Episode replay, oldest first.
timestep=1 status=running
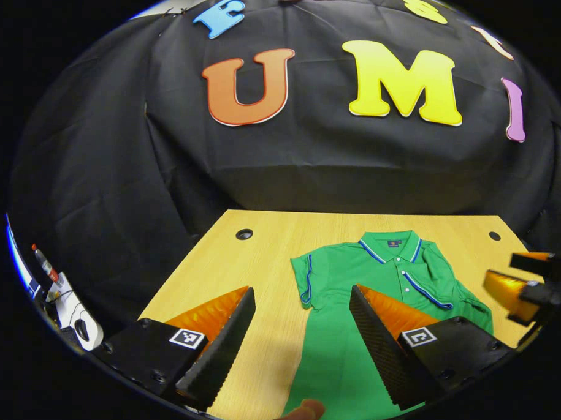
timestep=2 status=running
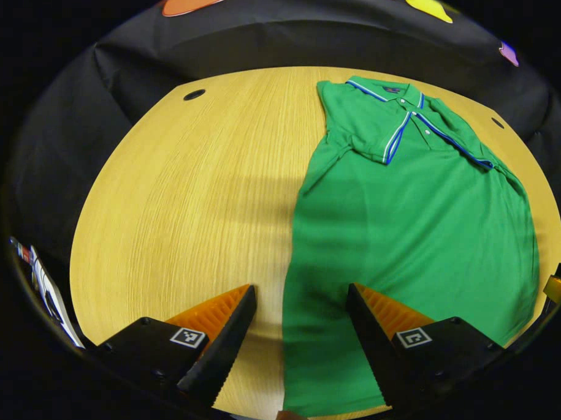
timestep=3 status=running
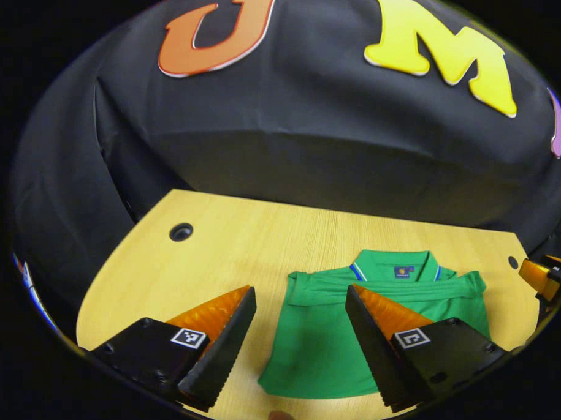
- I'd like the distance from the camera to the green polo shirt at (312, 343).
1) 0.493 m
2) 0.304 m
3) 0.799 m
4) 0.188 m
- 4) 0.188 m
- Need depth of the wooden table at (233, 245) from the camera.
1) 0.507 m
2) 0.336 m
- 2) 0.336 m
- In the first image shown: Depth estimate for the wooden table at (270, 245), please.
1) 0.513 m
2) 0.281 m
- 1) 0.513 m
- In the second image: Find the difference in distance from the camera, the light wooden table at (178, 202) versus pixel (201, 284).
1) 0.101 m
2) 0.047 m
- 2) 0.047 m
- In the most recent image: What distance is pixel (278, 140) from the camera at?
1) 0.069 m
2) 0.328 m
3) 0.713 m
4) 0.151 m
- 2) 0.328 m
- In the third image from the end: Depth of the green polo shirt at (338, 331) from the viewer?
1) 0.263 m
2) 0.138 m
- 1) 0.263 m
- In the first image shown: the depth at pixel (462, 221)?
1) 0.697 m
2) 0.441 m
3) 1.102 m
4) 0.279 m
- 2) 0.441 m
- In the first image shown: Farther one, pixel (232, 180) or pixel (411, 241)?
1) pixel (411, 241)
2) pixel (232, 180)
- 2) pixel (232, 180)
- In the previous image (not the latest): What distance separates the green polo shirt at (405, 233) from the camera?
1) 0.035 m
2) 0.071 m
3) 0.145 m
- 3) 0.145 m
